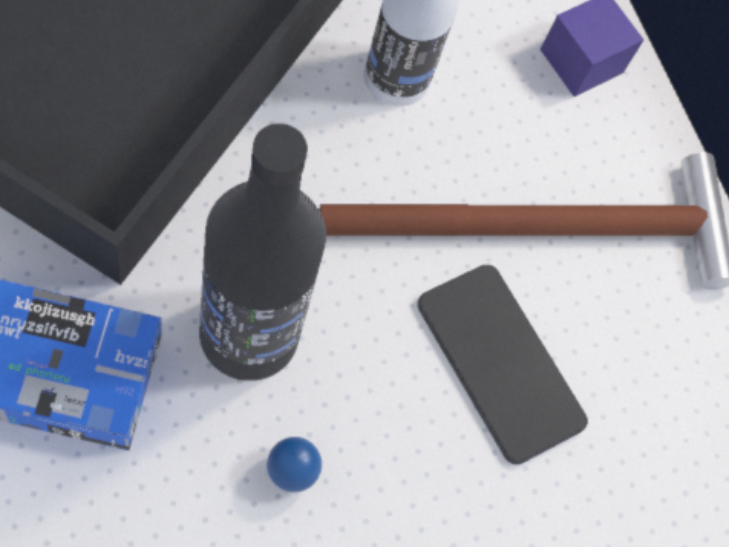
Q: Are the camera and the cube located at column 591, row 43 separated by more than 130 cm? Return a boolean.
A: False
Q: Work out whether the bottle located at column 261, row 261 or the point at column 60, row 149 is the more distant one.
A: point at column 60, row 149
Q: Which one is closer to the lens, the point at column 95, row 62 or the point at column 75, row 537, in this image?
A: point at column 75, row 537
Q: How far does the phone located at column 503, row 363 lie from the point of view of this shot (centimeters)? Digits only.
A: 97.1
